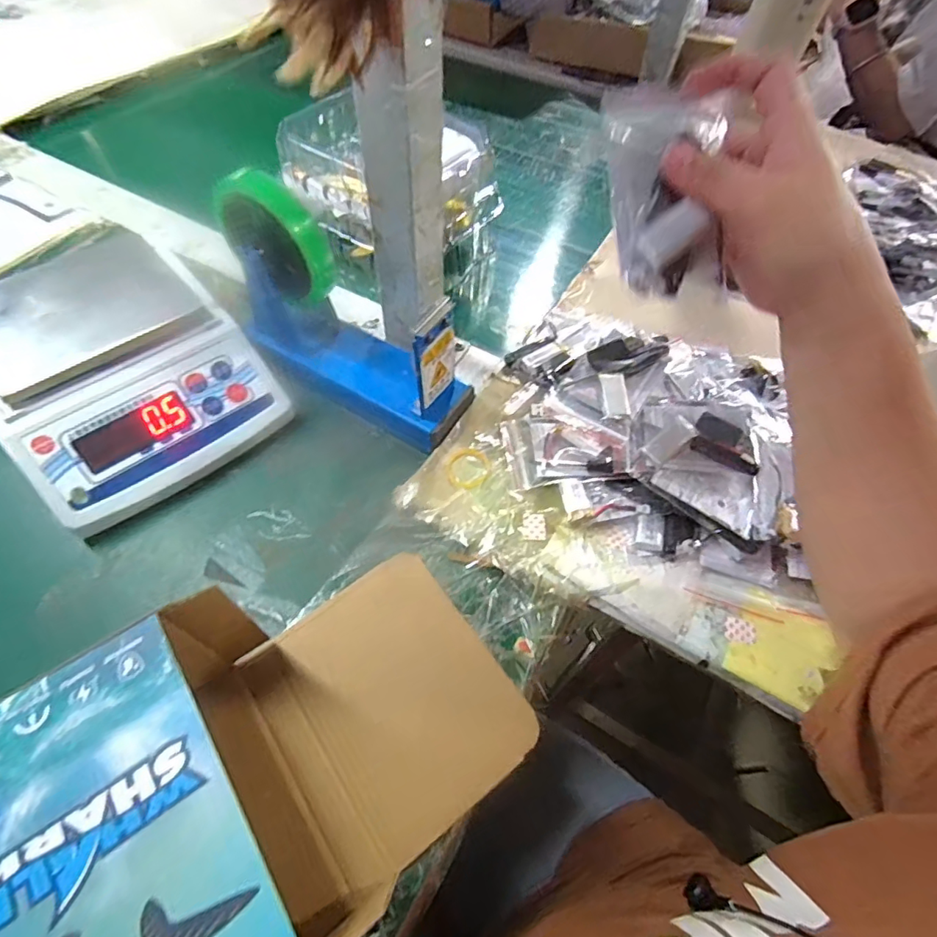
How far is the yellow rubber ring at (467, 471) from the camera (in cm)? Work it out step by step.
Edges: (444, 466), (491, 466)
Real size ~ 3.6 cm
Apparent size = 491 - 444 = 47 px
Focal length ~ 520 px
Distance = focal length * real size / apparent size = 520 * 3.6 / 47 = 39.8 cm
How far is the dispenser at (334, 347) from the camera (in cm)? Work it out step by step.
Edges: (214, 195), (472, 397)
Real size ~ 23.9 cm
Apparent size = sqrt((472 - 214)**2 + (397 - 195)**2) = 328 px
Distance = focal length * real size / apparent size = 520 * 23.9 / 328 = 37.9 cm
